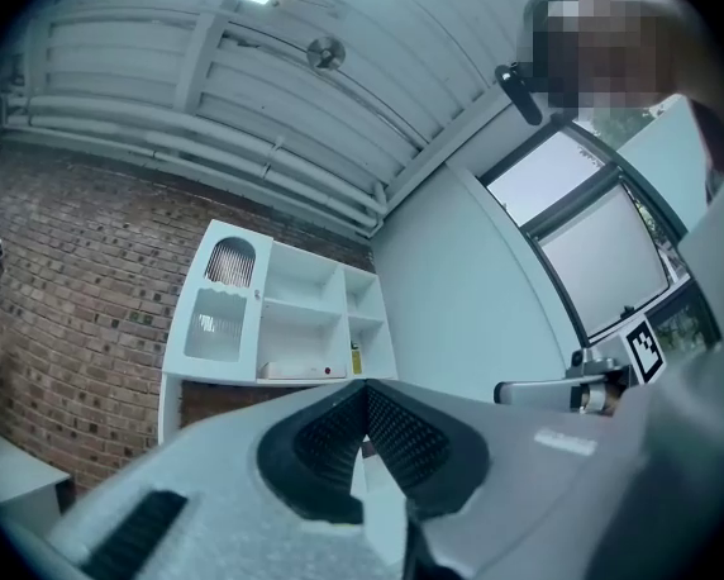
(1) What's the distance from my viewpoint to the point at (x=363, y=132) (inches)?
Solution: Looks like 50.3 in.
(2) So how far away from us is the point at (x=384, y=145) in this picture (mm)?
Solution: The point at (x=384, y=145) sits about 1387 mm away.
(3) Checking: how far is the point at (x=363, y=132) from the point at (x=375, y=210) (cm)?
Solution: Somewhere around 66.5 cm.
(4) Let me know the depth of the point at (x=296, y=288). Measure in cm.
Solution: 112.2 cm or so.
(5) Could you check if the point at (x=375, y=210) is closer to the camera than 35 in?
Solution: No.
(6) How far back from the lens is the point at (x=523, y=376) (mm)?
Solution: Close to 702 mm.
